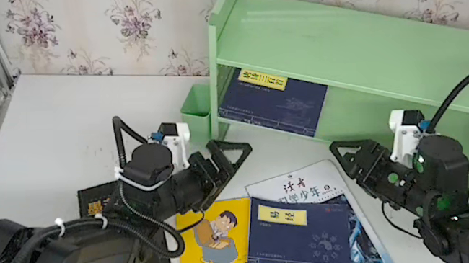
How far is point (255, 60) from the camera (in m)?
0.886
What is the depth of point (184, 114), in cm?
103.9
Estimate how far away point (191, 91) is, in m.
1.080
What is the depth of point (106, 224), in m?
0.639
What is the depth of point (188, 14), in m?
1.183
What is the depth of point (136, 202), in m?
0.727
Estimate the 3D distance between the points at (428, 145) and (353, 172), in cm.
12.8
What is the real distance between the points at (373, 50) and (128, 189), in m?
0.478
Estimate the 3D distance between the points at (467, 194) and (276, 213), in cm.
36.7
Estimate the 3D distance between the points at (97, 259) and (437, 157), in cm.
44.3
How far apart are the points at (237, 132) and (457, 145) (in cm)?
50.7
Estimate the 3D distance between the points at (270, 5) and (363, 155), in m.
0.349
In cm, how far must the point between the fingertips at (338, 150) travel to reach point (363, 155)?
8.6
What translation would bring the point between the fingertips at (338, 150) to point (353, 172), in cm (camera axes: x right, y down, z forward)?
0.7, 3.1, -8.2
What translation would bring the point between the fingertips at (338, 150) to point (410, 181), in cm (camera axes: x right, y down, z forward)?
8.3, 4.2, -11.2
